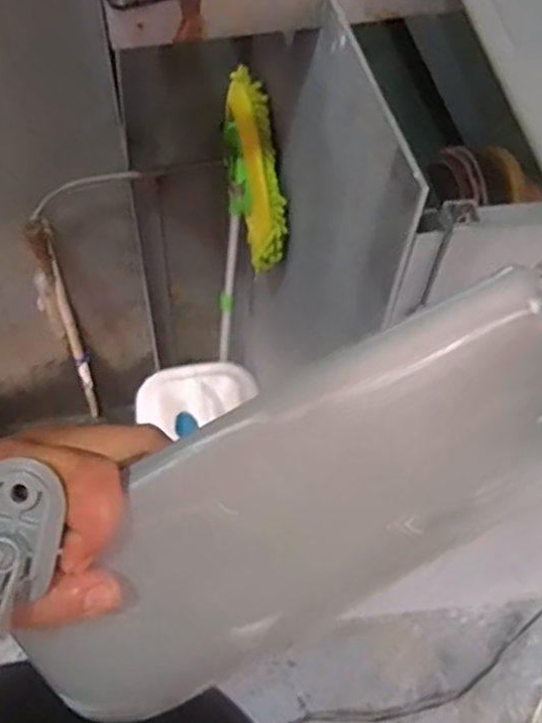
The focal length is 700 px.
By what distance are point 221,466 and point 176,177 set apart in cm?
92.3

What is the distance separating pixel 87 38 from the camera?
1104 mm

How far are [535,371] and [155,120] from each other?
0.883 m

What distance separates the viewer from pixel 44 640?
1.028 ft

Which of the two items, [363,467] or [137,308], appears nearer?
[363,467]

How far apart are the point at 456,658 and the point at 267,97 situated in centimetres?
121.9

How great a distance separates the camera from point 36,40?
114.0 cm

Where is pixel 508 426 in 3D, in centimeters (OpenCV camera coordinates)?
(12.2, 3.4, 36.7)

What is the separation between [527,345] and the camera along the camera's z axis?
0.348 metres

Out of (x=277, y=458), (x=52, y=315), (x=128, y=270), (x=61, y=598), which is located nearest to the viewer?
(x=61, y=598)

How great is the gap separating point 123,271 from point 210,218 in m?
0.205

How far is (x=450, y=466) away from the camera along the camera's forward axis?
366 mm

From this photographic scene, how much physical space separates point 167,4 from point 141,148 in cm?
50.3

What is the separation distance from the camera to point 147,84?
104.7 cm

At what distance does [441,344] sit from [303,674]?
51.99 inches

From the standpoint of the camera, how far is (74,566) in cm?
29.1

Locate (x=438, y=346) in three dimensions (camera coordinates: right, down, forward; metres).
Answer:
(0.078, -0.007, 0.331)

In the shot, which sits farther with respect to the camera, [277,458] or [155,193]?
[155,193]

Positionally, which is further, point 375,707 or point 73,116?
point 375,707

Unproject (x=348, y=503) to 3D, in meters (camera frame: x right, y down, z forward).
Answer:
(0.039, 0.072, 0.353)

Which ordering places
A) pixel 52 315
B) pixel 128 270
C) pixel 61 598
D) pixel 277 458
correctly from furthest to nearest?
pixel 128 270, pixel 52 315, pixel 277 458, pixel 61 598

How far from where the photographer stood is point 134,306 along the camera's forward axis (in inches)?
56.57

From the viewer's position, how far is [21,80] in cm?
117.4
